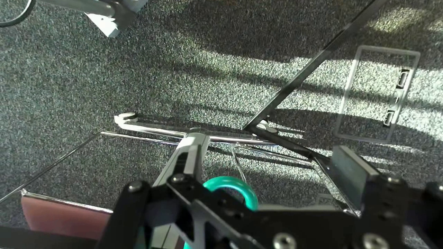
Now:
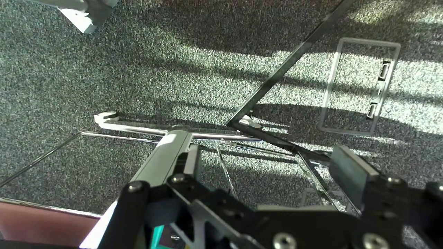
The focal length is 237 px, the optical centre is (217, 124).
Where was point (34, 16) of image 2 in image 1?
[61, 20]
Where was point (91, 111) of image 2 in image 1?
[111, 112]
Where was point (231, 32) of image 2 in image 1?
[249, 38]
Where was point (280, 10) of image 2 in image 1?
[299, 18]
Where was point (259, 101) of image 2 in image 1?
[276, 106]
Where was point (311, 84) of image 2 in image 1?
[328, 90]
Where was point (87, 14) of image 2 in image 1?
[113, 19]
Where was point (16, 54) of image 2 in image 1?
[42, 55]
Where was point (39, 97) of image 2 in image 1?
[62, 97]
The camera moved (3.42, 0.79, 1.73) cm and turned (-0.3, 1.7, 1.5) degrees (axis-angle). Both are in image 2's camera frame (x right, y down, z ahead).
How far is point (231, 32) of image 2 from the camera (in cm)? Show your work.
Same point in image 1: (249, 38)
Lens distortion: small
Without the rotation = (249, 38) rotated by (0.3, -1.7, -1.5) degrees = (240, 36)
Disparity in x = 240 − 231 = 9 px, too small to triangulate
Estimated depth ≈ 82.2 cm
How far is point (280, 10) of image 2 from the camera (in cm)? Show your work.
Same point in image 1: (299, 18)
Lens distortion: small
Without the rotation = (299, 18) rotated by (0.3, -1.7, -1.5) degrees = (289, 16)
Disparity in x = 289 − 280 = 9 px, too small to triangulate
Estimated depth ≈ 79.4 cm
